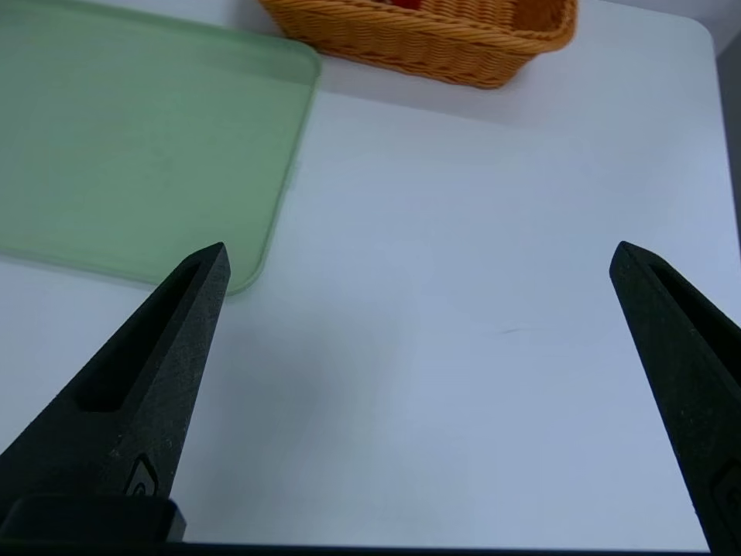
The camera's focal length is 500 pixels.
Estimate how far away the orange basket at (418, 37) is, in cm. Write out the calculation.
Physical size ~ 23.6 cm
Opposite edges: (306, 44), (567, 44)
Size in the image = 567 - 306 = 261 px
Depth = focal length * physical size / size in the image = 500 * 23.6 / 261 = 45.2 cm
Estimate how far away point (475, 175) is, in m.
0.449
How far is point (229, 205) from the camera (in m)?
0.416
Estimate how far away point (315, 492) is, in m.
0.339
